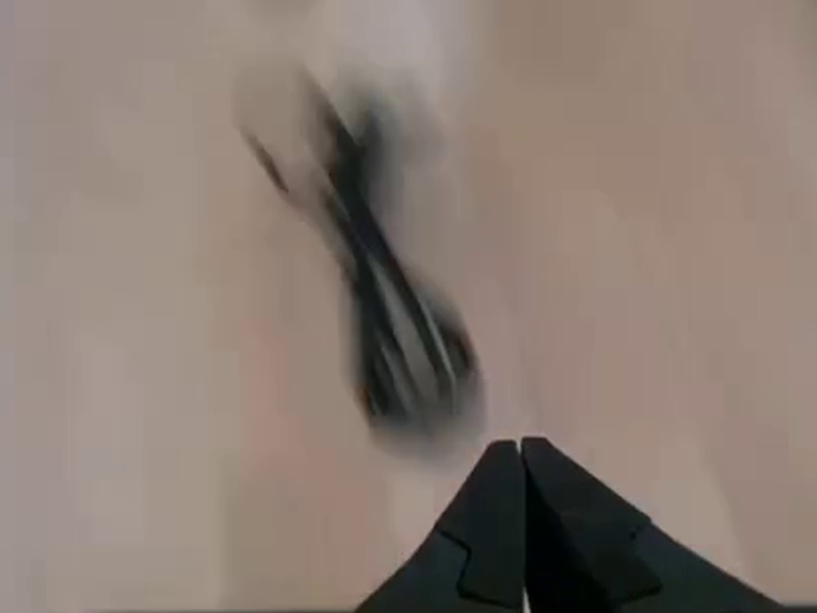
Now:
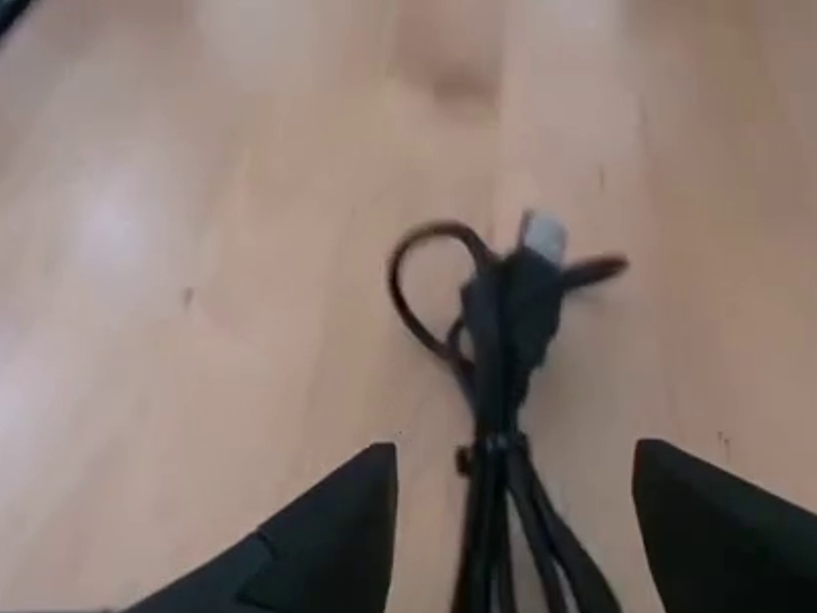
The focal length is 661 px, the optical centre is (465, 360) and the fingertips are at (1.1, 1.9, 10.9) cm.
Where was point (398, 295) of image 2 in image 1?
[257, 145]
